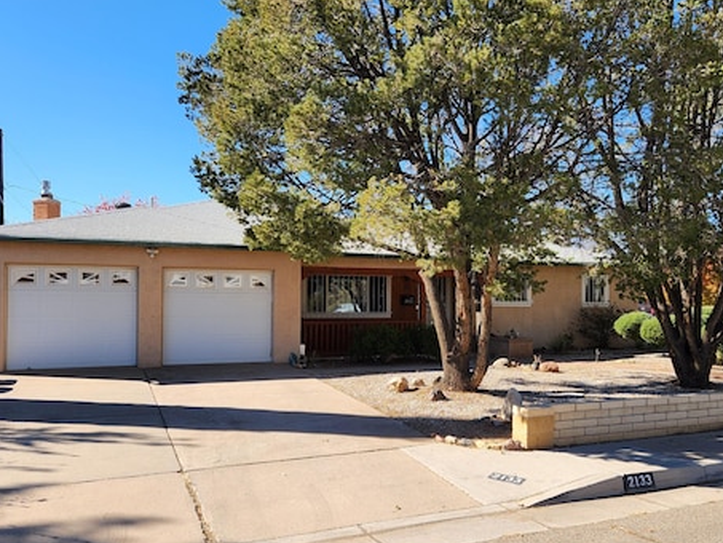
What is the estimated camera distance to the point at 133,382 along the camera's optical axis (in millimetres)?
12345

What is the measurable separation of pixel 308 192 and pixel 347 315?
7120 millimetres

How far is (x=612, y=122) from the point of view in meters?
9.53

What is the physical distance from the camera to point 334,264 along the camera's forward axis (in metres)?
16.4

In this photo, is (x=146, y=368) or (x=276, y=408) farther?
(x=146, y=368)

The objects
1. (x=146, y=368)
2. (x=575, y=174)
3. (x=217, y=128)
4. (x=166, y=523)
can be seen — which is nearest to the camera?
(x=166, y=523)

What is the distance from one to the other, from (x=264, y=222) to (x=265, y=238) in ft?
0.87

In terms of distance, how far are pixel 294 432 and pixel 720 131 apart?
344 inches

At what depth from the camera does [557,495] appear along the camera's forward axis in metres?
5.97

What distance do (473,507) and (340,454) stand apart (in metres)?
1.98

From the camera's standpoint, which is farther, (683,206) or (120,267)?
(120,267)

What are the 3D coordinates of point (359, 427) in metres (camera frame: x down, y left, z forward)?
(2.09, 0.02, 8.75)

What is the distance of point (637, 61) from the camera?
821 centimetres

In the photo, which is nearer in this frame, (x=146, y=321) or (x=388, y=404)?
(x=388, y=404)

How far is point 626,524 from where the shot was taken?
528 centimetres

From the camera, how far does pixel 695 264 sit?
10.4 m

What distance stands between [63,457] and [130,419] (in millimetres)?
1980

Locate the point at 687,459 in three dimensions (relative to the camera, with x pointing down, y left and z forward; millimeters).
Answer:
(2086, -3621, 7017)

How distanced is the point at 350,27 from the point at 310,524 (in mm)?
6498

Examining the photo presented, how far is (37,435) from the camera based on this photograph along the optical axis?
8.12 metres

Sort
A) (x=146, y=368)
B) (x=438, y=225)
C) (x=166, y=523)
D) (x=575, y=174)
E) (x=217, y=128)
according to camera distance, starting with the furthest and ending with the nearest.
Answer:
(x=146, y=368)
(x=217, y=128)
(x=575, y=174)
(x=438, y=225)
(x=166, y=523)

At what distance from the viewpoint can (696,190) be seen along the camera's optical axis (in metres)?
8.16

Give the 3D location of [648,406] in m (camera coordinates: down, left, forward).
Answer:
(1.72, -3.67, 8.12)
